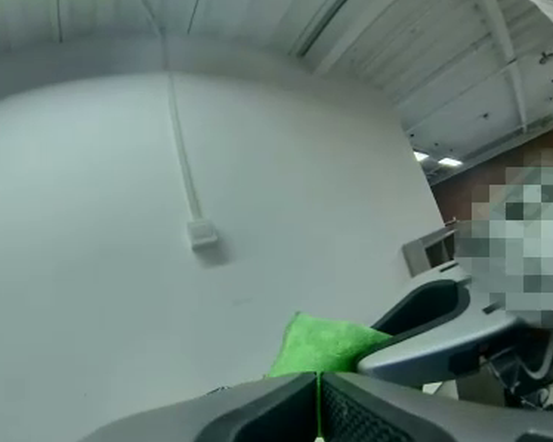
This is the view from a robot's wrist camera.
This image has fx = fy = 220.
Tell me the distance between pixel 420,178 and pixel 398,410. I need it in millimetres.
=> 2164 millimetres
What's the depth of pixel 398,410 in this frame, in millimetres?
=> 46 millimetres
Next: pixel 382,410 or pixel 275,175, which is closer to the camera?
=> pixel 382,410
